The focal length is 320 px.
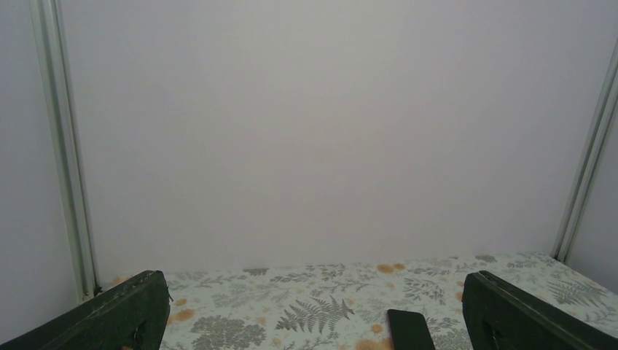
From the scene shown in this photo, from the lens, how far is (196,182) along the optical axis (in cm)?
64.7

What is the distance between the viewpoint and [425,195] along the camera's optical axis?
2.494 ft

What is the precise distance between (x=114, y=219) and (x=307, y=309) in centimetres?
42.9

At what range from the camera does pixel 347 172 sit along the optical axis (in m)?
0.704

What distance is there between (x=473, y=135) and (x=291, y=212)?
0.459 metres

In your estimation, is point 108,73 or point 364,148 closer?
point 108,73

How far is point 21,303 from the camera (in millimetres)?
464

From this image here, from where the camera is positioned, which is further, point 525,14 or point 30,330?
point 525,14

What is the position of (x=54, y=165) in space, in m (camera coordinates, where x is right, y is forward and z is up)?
(-0.447, 0.545, 0.016)

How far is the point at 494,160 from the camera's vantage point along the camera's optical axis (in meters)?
0.768

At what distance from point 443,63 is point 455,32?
0.210 feet

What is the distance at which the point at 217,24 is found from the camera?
568 mm

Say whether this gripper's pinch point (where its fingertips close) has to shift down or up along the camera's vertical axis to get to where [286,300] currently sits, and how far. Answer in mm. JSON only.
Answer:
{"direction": "down", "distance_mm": 218}

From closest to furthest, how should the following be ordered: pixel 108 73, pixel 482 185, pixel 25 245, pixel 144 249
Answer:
pixel 25 245 → pixel 108 73 → pixel 144 249 → pixel 482 185

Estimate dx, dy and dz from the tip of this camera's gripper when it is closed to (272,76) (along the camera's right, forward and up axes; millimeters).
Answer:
(-76, 518, 223)

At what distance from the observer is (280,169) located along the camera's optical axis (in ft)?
2.207

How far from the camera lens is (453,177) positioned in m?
0.761

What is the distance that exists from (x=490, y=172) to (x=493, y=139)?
0.273ft

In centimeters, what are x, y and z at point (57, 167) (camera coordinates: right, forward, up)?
(-44.8, 55.2, 1.2)

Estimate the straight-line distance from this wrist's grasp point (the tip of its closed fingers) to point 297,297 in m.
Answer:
0.588

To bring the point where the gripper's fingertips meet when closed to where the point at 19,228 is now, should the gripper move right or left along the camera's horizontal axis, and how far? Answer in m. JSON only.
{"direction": "left", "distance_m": 0.428}

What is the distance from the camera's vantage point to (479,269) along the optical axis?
786mm

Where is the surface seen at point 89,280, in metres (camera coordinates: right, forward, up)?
(-0.452, 0.638, -0.217)

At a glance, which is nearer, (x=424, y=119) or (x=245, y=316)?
(x=245, y=316)

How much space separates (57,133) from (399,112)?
649mm

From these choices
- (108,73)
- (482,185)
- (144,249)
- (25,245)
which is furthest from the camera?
(482,185)

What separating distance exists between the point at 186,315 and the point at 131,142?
339 millimetres
